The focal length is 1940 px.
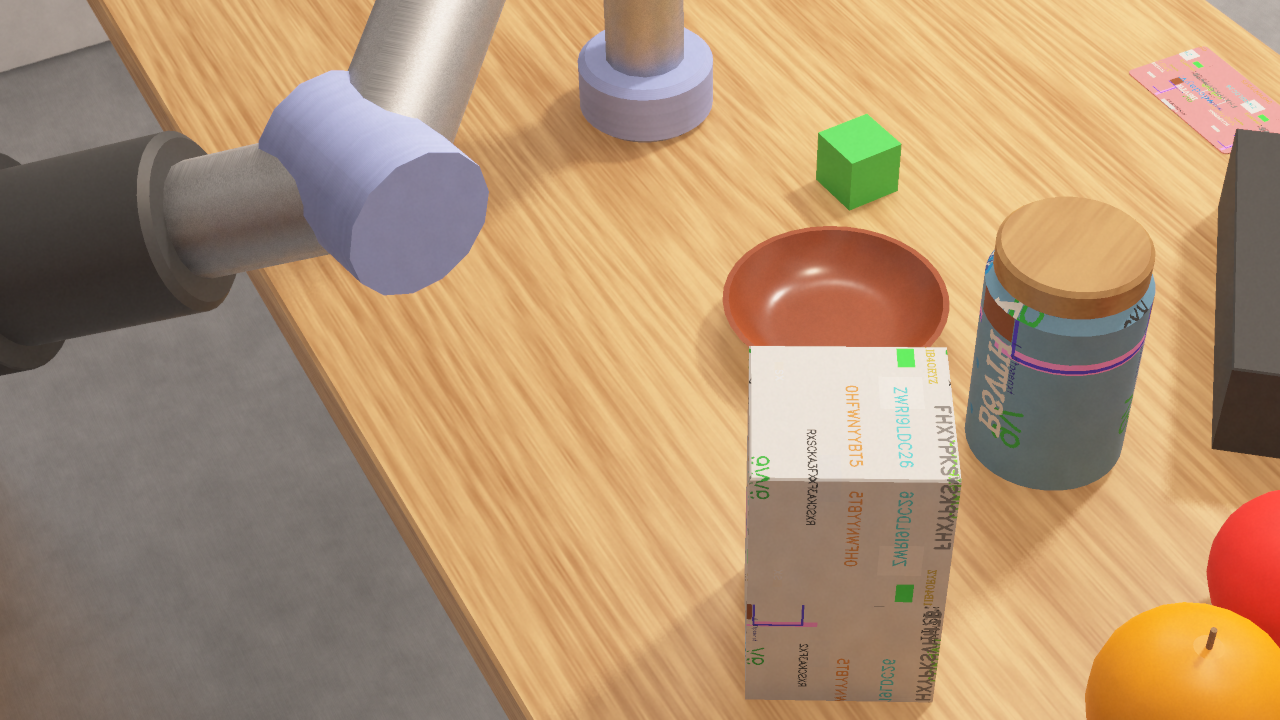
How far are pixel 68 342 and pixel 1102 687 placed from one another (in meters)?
1.844

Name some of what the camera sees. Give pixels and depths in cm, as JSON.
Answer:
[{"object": "card", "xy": [1209, 96], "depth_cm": 106.9}, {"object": "box", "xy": [848, 521], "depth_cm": 70.7}]

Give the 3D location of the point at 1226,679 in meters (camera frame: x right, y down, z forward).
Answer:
(0.212, 0.115, 0.699)

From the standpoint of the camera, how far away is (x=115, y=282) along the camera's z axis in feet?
2.210

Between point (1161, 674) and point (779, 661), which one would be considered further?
point (779, 661)

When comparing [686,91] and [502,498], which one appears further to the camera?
[686,91]

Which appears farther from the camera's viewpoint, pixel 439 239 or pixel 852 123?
pixel 852 123

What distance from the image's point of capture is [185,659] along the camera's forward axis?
199.3 cm

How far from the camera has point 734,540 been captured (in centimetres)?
84.6

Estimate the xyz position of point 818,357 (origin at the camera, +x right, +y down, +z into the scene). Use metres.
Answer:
(0.068, -0.001, 0.738)

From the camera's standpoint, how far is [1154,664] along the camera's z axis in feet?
2.324

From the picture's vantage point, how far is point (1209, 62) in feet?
3.583

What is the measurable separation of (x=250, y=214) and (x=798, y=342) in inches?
13.43

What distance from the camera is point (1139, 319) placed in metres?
0.797

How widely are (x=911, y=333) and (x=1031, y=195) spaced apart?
13.5 centimetres

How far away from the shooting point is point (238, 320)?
7.761 ft

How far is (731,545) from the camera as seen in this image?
2.769ft

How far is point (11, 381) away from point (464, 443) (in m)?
1.554
